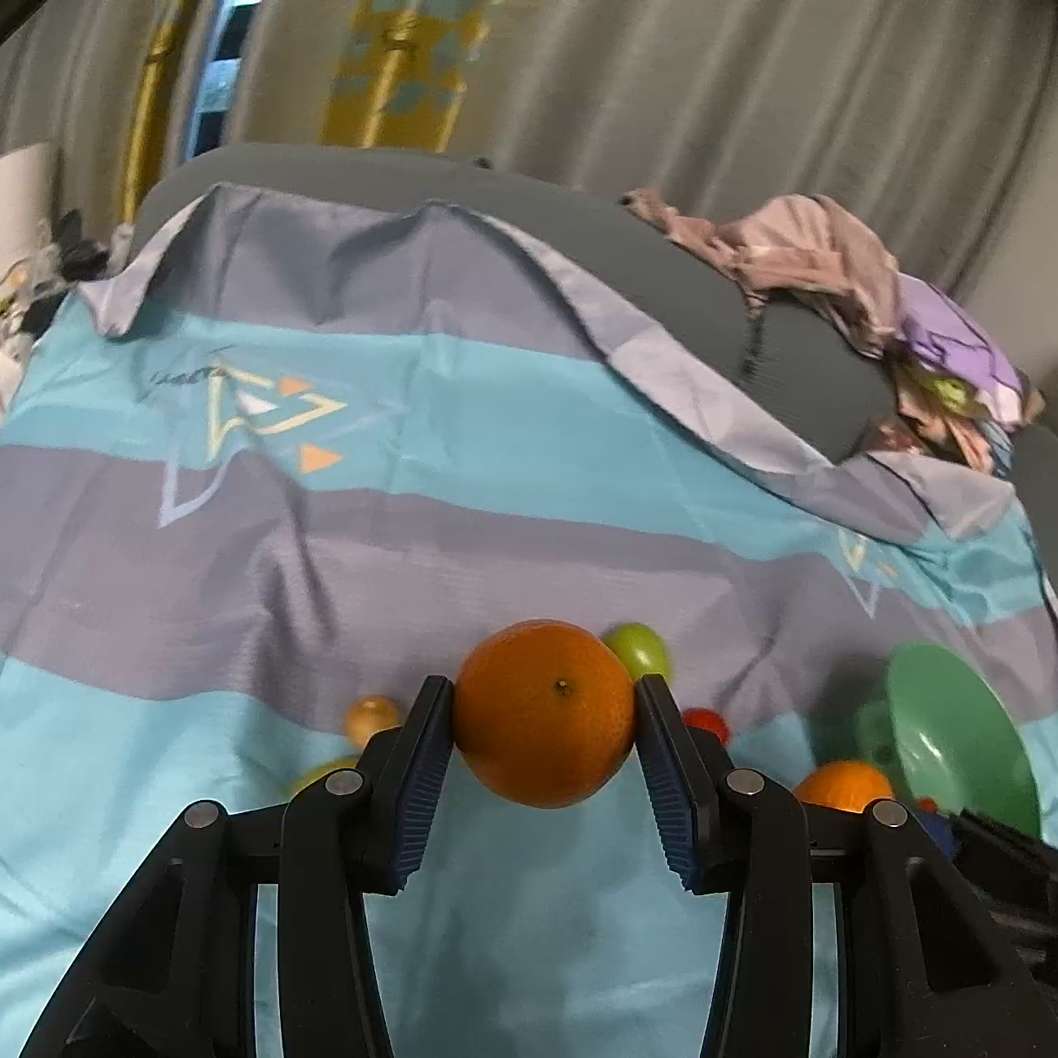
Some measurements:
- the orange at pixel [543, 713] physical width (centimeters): 4.0
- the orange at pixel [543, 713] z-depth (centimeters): 9.9
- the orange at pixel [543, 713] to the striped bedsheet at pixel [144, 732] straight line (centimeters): 20.2
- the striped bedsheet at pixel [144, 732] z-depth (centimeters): 16.4
